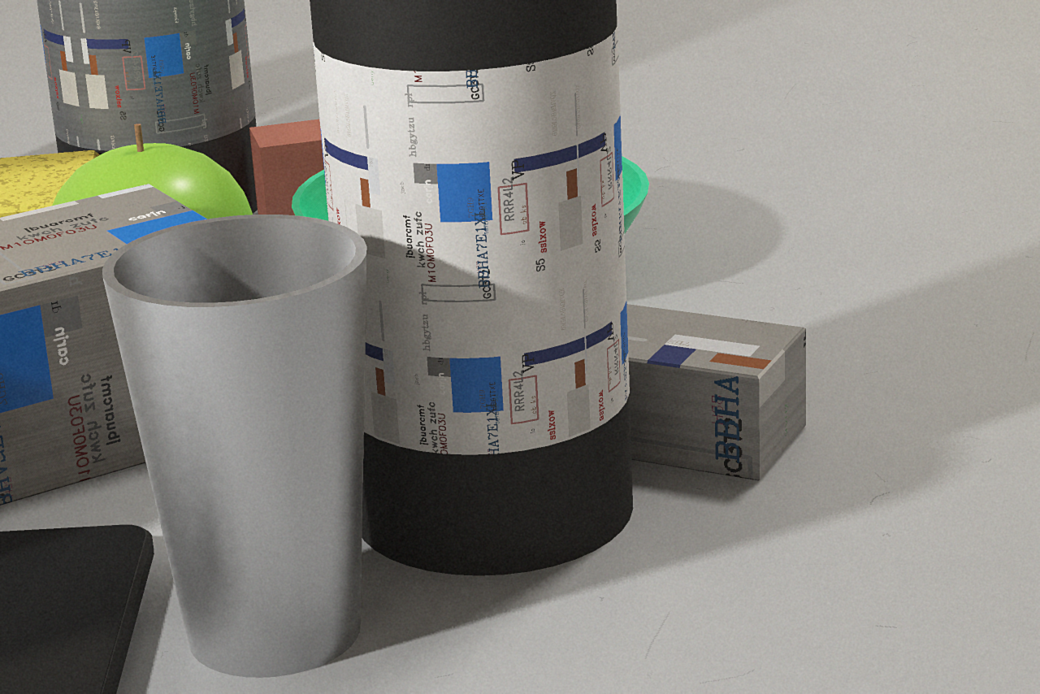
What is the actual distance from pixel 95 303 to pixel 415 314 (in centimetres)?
13.7

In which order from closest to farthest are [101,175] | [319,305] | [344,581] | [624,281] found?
1. [319,305]
2. [344,581]
3. [624,281]
4. [101,175]

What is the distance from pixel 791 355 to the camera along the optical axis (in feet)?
2.36

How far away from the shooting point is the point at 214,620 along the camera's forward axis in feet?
1.98

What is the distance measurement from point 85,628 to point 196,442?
0.08 metres

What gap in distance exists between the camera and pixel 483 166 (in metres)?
0.61

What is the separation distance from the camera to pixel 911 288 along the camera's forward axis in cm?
85.3

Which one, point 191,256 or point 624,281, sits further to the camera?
point 624,281

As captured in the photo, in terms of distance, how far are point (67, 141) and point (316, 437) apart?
0.41 meters

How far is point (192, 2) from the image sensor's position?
0.92m

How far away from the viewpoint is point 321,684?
0.60 m

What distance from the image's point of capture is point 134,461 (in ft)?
2.42

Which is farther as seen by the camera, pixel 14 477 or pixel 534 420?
pixel 14 477

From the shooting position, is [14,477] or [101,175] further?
[101,175]

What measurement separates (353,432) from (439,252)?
0.194 ft

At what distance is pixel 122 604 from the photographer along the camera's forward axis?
0.64m

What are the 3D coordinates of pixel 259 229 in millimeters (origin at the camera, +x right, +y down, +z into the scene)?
(-73, -33, 618)

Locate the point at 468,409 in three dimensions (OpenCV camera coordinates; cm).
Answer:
(-1.5, 1.8, 63.6)

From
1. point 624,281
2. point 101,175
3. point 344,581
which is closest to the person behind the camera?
point 344,581

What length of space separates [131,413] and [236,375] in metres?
0.18

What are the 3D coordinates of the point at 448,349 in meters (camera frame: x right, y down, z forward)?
(-0.020, 0.001, 0.630)

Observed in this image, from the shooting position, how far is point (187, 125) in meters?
0.94

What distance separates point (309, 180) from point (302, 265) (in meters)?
0.28
